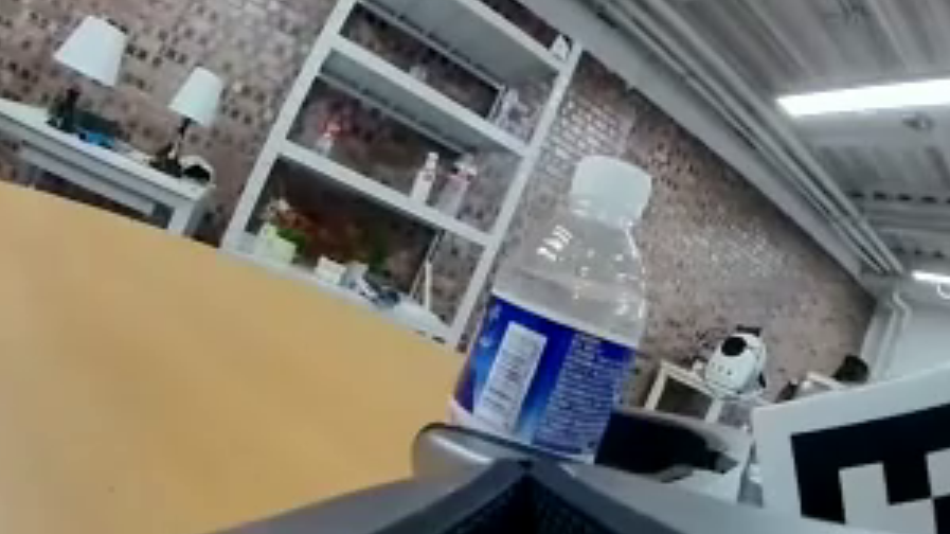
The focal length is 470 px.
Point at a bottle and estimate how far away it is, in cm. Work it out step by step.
Pixel: (560, 332)
Endpoints: (497, 276), (639, 330)
Apparent size = √((639 - 497)² + (330 - 276)²) = 152 px
Actual size ≈ 5.8 cm
Distance from the camera = focal length × actual size / apparent size = 470 × 5.8 / 152 = 17.9 cm
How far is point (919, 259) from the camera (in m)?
4.23
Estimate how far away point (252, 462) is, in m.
0.29
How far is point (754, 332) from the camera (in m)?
3.16
